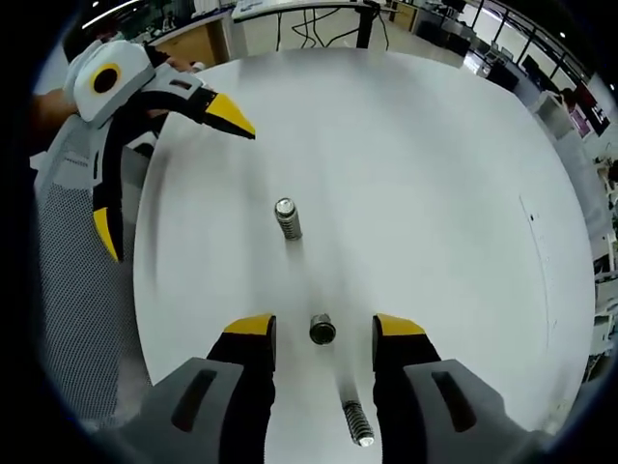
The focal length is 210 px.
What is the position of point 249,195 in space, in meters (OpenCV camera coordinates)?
(-0.066, -0.033, 0.193)

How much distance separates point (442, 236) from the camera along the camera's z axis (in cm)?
18.1

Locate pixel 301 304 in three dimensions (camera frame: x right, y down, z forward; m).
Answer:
(-0.012, 0.061, 0.158)

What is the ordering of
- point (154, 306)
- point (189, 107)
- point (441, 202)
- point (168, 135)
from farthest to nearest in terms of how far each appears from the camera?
point (168, 135), point (441, 202), point (154, 306), point (189, 107)

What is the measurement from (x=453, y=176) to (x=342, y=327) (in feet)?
0.709

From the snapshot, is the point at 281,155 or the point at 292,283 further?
the point at 281,155

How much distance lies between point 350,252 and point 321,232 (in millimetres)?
31

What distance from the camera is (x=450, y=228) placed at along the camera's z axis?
18.4 centimetres

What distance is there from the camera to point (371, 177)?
20.2 cm

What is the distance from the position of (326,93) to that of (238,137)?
0.484ft

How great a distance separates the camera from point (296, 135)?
222 mm

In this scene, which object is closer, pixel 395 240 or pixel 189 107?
pixel 189 107

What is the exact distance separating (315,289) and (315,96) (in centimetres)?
25.9

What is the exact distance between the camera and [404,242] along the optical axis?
0.585 ft

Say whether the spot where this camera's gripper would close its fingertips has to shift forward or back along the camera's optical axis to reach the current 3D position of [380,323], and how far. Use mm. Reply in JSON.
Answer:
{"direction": "back", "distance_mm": 35}

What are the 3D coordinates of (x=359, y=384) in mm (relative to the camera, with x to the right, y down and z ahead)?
(36, 130, 133)

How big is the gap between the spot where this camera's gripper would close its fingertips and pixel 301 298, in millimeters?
39

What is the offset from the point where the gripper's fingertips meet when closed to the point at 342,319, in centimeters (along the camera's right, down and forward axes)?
(1.7, 1.1, 2.9)

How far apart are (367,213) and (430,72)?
443 millimetres

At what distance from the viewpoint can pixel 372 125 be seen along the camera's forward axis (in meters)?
0.232

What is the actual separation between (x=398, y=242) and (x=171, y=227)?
0.759ft

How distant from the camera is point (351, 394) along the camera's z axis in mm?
129

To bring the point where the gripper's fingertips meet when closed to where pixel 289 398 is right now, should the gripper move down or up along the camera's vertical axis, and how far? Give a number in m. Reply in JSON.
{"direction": "down", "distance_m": 0.081}

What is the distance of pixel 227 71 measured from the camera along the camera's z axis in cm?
30.0

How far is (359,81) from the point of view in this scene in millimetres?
274

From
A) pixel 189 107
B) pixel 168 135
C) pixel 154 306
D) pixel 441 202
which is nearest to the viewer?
pixel 189 107
